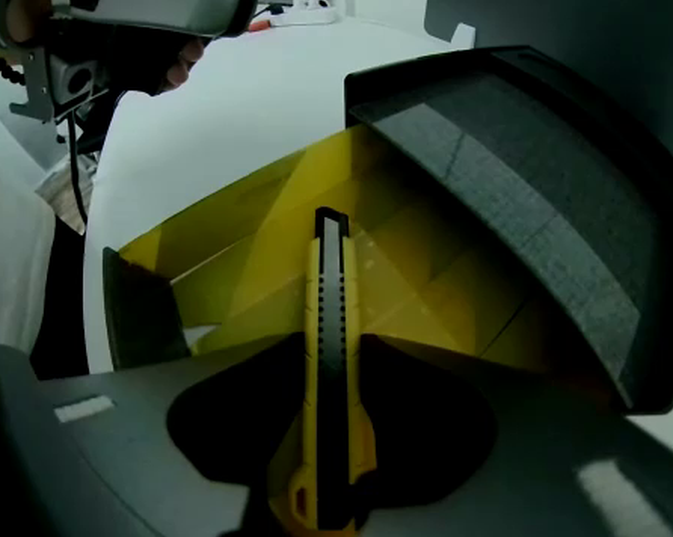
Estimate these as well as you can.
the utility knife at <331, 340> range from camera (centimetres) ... 11.4
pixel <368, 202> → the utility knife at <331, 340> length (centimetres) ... 8.9
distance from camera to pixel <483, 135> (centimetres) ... 9.9
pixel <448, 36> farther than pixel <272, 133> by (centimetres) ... 5.3
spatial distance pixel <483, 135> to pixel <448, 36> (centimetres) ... 36.1
